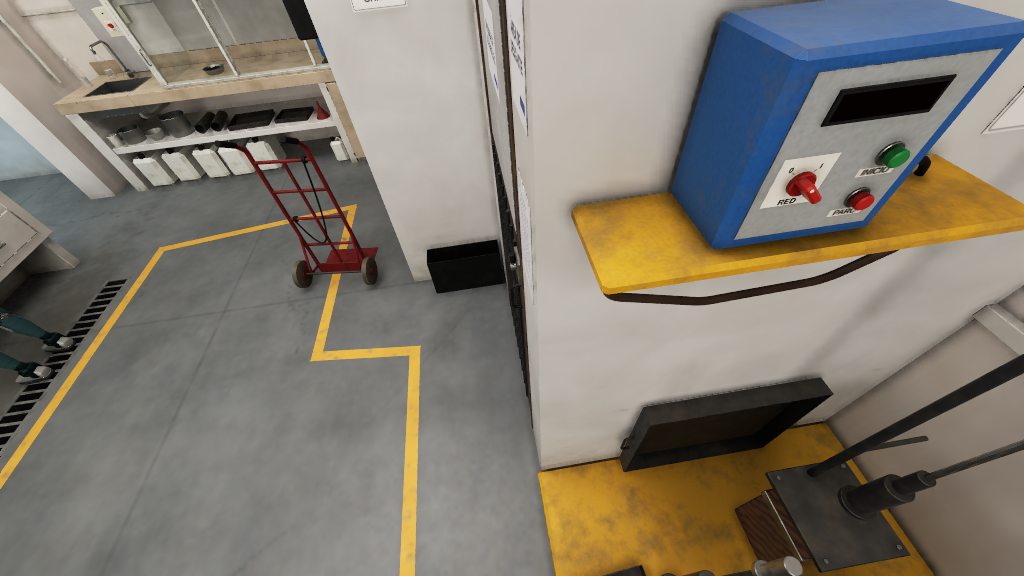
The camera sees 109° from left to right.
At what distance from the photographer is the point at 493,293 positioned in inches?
111.54

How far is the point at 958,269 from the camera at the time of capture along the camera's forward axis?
102.5cm

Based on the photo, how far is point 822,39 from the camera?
1.249 feet

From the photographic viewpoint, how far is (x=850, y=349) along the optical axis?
4.344 ft

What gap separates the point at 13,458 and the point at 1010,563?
4805 millimetres

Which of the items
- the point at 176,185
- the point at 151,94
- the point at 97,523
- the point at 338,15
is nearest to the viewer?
the point at 338,15

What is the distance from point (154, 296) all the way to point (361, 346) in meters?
1.972

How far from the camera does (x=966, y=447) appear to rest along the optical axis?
1.359m

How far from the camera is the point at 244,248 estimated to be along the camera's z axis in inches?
133.26

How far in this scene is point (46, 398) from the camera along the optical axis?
2.490m

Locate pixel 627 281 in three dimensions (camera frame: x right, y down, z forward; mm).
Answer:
(169, -10, 544)

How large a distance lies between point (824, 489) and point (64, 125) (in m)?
6.511

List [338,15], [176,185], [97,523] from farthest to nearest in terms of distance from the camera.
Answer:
[176,185]
[97,523]
[338,15]

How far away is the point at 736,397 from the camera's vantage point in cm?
143.1

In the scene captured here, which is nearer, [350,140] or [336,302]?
[336,302]

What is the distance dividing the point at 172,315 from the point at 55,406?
807 millimetres

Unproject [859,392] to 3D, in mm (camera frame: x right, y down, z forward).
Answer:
(1586, 477, 1697)

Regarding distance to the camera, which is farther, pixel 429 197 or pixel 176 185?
pixel 176 185

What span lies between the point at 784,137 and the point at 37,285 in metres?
5.267

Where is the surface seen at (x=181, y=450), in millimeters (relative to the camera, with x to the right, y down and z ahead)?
(-1951, 959, 2196)

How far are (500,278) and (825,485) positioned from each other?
208.5cm

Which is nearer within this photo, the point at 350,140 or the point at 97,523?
the point at 97,523

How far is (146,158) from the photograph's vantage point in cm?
394.9
